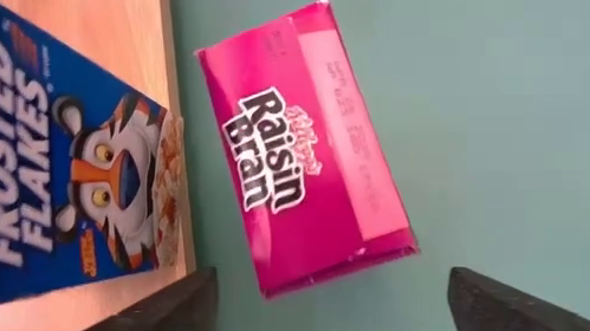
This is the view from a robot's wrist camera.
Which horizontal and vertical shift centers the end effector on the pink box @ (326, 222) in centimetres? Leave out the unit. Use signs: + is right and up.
(-0.3, 2.1)
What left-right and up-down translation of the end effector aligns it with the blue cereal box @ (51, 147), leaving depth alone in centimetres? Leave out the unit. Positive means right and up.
(-8.1, 3.7)
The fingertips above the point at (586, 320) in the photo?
yes
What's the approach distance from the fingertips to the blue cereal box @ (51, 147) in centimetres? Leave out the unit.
1.1
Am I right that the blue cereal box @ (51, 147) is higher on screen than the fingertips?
yes
